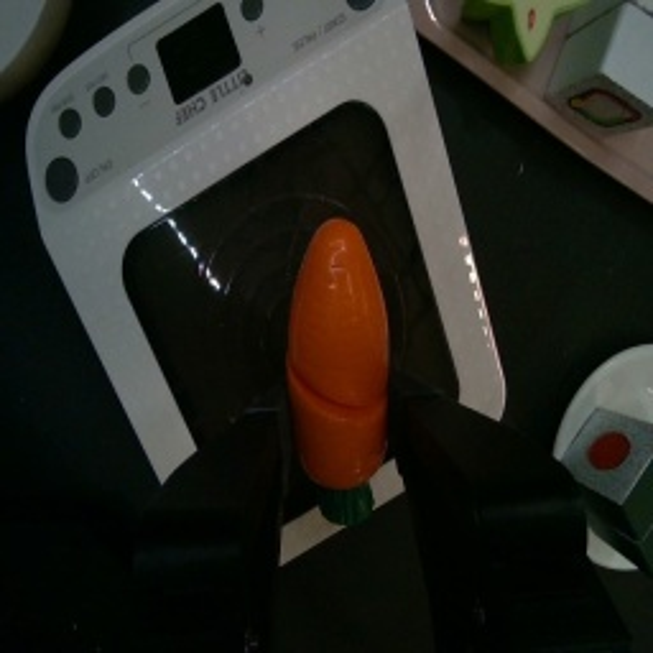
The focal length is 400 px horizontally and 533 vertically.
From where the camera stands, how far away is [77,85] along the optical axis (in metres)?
0.146

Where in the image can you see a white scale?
(243, 154)
